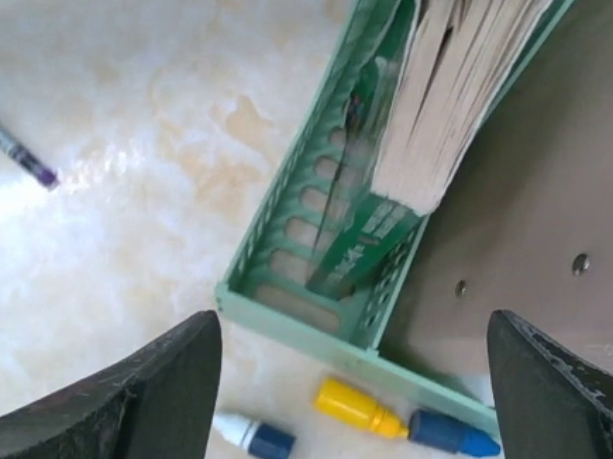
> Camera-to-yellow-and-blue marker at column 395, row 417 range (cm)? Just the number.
36.5
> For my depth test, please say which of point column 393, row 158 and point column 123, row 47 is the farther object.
point column 123, row 47
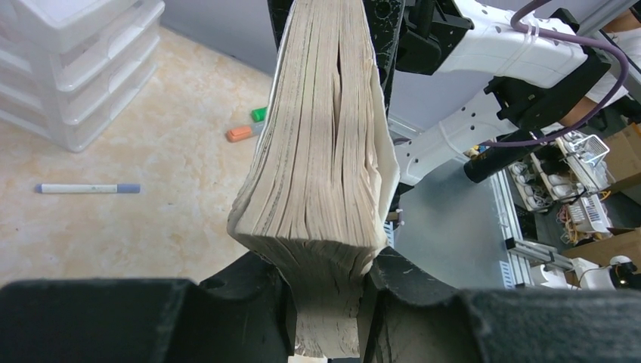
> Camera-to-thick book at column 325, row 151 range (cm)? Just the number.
8.7
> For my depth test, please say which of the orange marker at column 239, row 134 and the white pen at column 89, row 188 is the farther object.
orange marker
